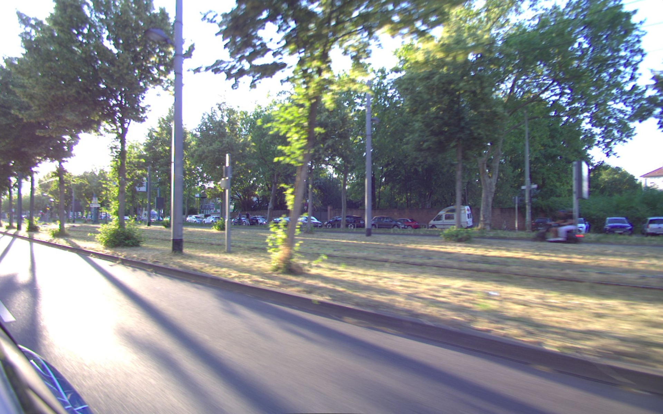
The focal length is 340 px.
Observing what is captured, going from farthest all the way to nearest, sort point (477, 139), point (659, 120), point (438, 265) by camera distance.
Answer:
1. point (477, 139)
2. point (659, 120)
3. point (438, 265)

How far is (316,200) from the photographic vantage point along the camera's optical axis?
62551 mm

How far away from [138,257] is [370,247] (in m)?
8.18

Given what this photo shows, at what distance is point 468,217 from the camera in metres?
36.3

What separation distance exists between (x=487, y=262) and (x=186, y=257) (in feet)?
28.0

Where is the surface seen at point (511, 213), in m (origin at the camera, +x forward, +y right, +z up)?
(37.24, 20.03, -0.82)

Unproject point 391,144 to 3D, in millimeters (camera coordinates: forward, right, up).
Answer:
(32100, 6034, 5525)

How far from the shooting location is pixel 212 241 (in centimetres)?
1748

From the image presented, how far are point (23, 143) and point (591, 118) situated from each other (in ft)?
129

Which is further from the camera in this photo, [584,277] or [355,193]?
[355,193]

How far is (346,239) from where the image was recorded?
18.4 m

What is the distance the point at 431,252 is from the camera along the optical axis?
1175 cm

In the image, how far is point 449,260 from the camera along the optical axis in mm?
9482

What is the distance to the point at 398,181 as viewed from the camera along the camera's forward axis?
41208 millimetres

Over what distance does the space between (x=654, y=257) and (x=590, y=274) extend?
486cm

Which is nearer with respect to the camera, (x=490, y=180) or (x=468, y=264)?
(x=468, y=264)

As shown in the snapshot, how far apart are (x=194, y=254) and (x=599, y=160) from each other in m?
87.6

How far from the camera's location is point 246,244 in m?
15.4

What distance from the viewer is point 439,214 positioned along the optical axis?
37.8 meters

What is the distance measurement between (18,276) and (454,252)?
12251mm

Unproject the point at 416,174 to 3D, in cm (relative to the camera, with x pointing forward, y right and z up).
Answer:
(4400, 1152, 385)

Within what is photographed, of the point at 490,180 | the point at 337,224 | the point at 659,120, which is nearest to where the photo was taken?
the point at 659,120
